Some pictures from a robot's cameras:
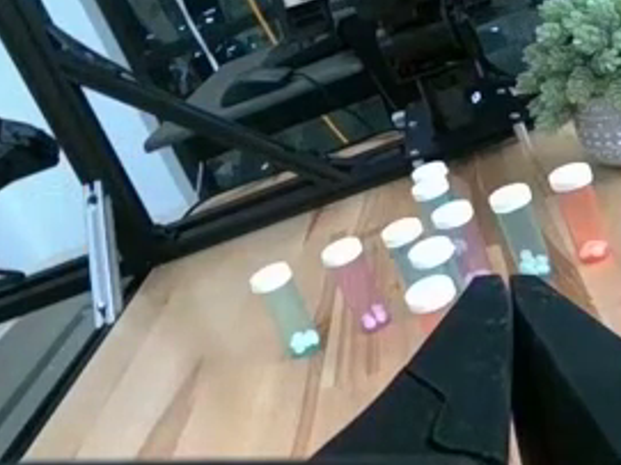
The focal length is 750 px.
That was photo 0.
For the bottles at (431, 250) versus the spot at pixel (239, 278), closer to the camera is the bottles at (431, 250).
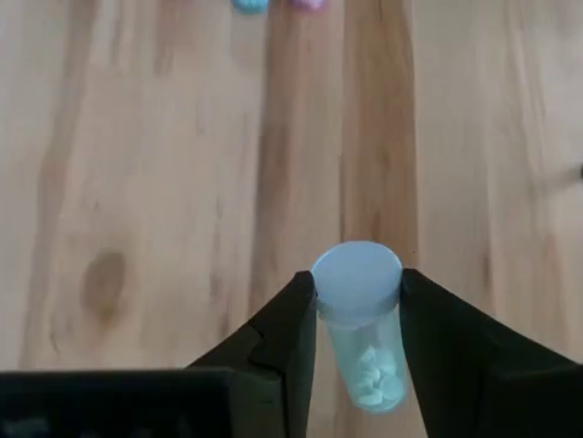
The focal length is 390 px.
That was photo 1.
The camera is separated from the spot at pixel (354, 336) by 105 millimeters.
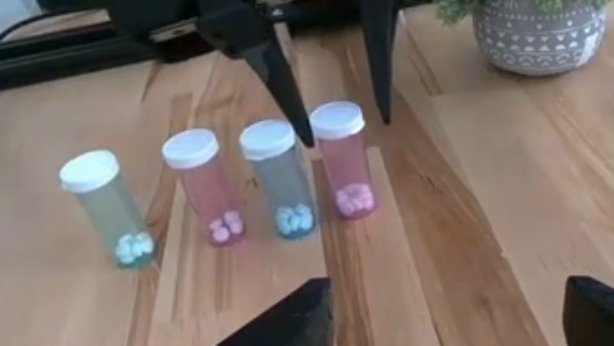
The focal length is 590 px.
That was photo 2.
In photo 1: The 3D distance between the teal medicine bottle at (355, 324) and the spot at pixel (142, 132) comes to 153 millimeters.
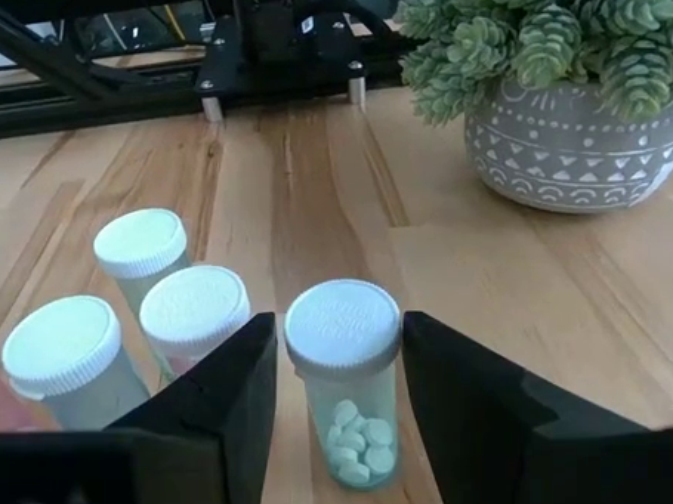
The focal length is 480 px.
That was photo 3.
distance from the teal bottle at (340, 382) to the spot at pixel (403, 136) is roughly 228 millimeters
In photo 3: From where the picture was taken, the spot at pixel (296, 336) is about 104 millimeters away.
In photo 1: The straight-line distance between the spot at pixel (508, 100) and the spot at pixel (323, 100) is 117 millimeters.
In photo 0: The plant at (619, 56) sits 491 millimeters from the camera.
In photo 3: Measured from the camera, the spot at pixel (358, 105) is 345 millimeters away.
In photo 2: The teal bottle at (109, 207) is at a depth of 316 millimeters.
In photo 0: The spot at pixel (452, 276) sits 476 millimeters from the camera.
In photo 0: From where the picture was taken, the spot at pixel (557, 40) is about 527 millimeters away.
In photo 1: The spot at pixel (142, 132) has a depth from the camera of 202 millimeters.
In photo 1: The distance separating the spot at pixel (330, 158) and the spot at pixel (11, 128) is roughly 153 millimeters.
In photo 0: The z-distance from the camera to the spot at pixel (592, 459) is 64 millimeters.
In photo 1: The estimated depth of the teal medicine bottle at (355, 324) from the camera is 100 millimeters.
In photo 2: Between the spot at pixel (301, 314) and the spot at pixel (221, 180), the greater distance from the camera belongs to the spot at pixel (221, 180).
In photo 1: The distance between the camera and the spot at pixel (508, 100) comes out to 231 millimeters.
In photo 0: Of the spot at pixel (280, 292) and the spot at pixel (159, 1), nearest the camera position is the spot at pixel (280, 292).
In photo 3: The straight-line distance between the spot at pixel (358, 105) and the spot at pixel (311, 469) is 264 millimeters.
